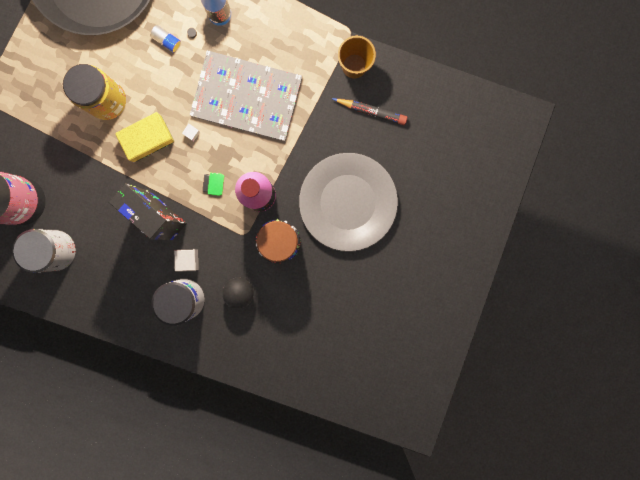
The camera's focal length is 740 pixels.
Do you know how wide the book near [246, 95] is?
roughly 0.4 ft
Where along the depth axis is the block near [186, 260], counting from the camera?
roughly 4.4 ft
If I'm looking through this camera, how far away is the book near [246, 95]?
roughly 4.5 ft
Depth reading at the marker near [373, 111]?
roughly 4.4 ft
